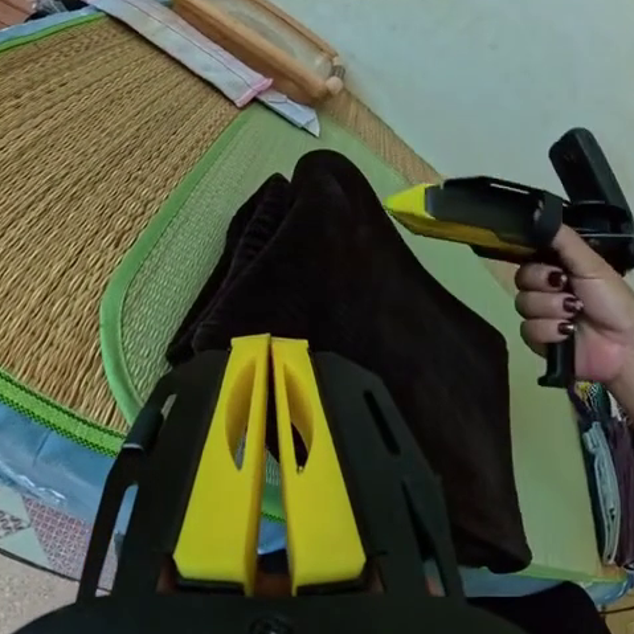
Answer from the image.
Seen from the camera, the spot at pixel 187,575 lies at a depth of 5.5 centimetres.
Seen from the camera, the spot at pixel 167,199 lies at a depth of 31.9 centimetres.
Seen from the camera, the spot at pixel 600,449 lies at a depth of 95.9 centimetres.
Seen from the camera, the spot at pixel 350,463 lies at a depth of 7.9 centimetres.
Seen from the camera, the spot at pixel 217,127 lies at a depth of 44.5 centimetres.
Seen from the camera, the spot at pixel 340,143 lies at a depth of 68.8 centimetres.
